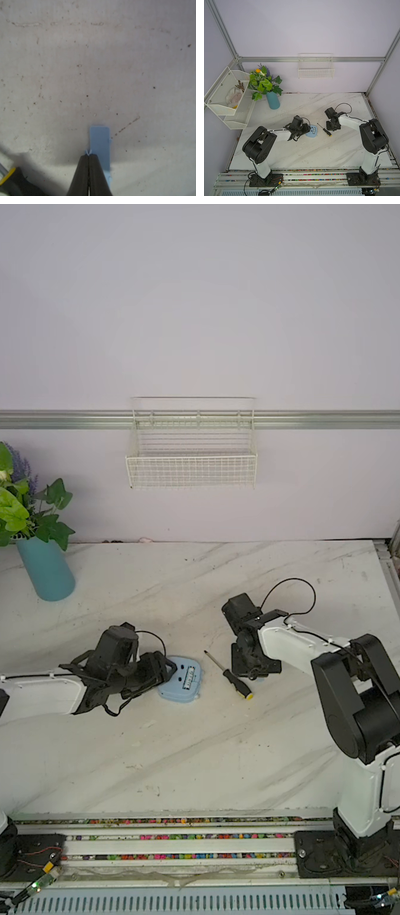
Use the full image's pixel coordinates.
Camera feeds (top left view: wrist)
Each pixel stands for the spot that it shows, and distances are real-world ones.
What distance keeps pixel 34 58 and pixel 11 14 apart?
3.1cm

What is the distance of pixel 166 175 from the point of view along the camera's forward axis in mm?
117

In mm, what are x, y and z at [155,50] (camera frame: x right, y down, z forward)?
(45, -35, 94)

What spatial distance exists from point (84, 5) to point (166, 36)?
2.64 inches

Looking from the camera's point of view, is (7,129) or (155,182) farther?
(155,182)

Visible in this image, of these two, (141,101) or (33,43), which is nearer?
(33,43)

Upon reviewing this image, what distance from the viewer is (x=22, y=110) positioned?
0.284 ft

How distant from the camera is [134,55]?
9.2 centimetres

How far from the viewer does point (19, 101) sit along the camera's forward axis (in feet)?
0.279

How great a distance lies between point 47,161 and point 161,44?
0.131m

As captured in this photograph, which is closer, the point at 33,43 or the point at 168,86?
the point at 33,43

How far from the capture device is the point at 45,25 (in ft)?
0.258

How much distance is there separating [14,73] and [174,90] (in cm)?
13.1

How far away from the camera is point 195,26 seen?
0.312 feet

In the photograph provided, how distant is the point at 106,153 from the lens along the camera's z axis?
101mm

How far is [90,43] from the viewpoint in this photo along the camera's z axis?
0.086 m

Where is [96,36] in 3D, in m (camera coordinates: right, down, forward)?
(-0.001, -0.043, 0.085)
